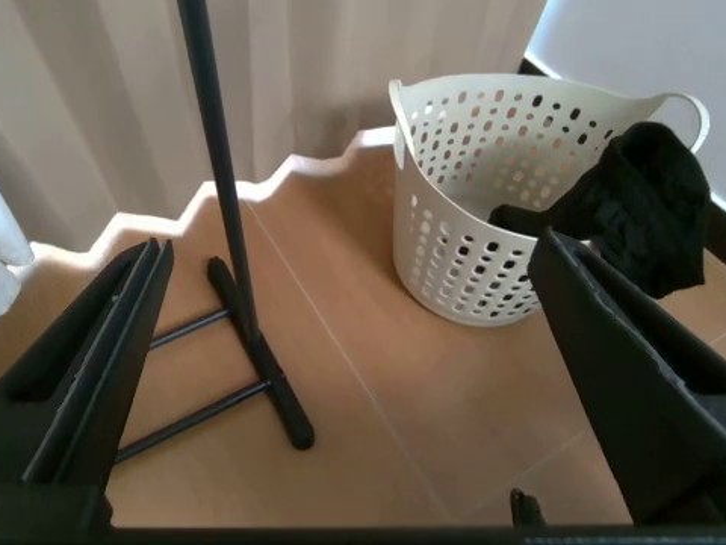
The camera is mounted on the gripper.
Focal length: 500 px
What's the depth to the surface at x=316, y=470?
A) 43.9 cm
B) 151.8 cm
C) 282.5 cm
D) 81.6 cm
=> D
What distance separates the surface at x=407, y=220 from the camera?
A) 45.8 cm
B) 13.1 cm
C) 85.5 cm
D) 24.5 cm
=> C
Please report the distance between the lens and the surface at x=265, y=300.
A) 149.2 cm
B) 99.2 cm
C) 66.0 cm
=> B
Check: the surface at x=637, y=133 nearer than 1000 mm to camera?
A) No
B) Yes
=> B
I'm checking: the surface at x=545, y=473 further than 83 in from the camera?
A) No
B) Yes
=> A
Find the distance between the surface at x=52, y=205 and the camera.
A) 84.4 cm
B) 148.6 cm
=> A
